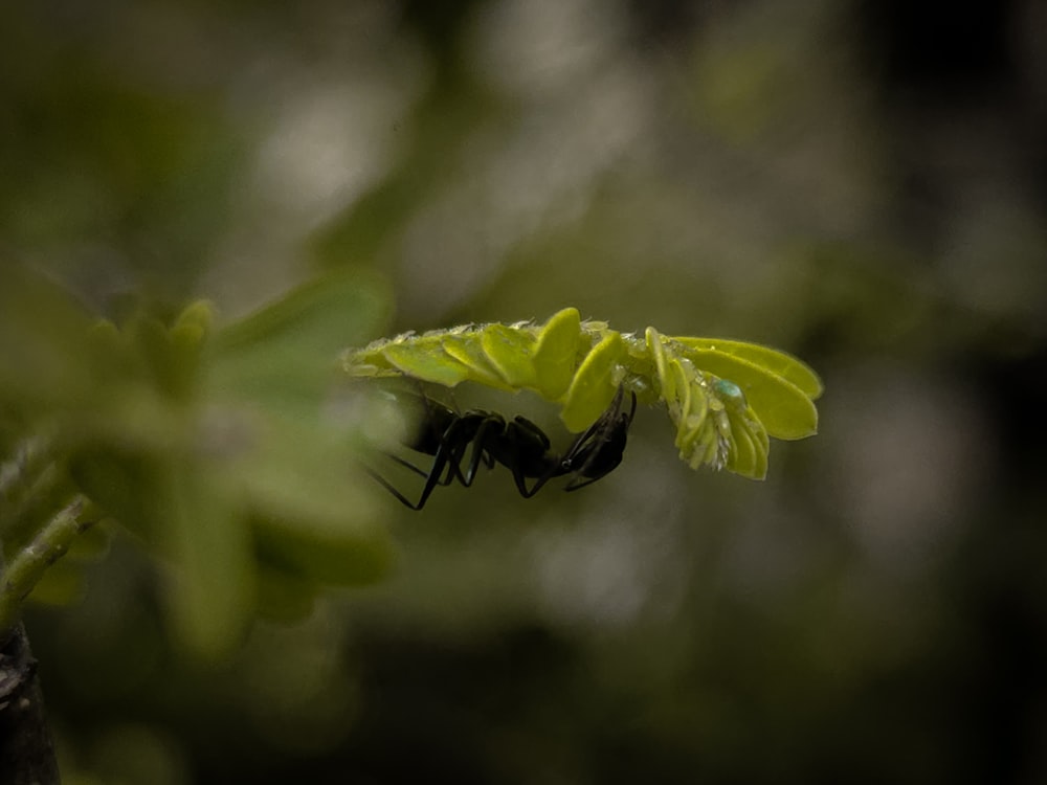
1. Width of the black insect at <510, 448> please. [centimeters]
That'd be about 0.3cm.
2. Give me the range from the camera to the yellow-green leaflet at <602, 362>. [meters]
Its depth is about 0.062m.
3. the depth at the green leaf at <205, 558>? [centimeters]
That's 5.0cm.
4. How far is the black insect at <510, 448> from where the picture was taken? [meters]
Maybe 0.075m.
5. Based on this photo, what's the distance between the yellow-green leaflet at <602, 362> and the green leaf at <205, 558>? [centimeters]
1.8cm
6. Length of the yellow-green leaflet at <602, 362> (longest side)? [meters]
0.017m or so.
